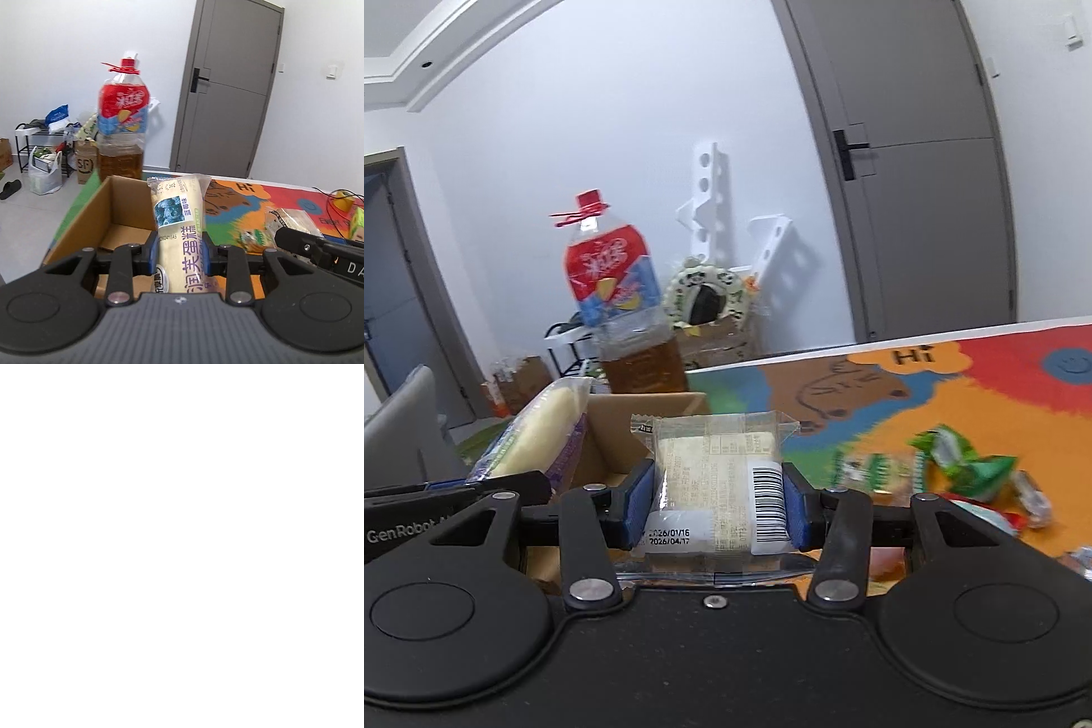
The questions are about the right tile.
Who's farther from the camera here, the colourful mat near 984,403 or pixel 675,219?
pixel 675,219

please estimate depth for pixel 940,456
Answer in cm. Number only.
30.7

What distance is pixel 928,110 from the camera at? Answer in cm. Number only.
143.8

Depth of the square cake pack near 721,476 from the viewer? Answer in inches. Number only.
5.2

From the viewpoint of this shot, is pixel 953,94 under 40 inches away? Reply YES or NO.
NO

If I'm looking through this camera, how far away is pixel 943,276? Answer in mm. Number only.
1763

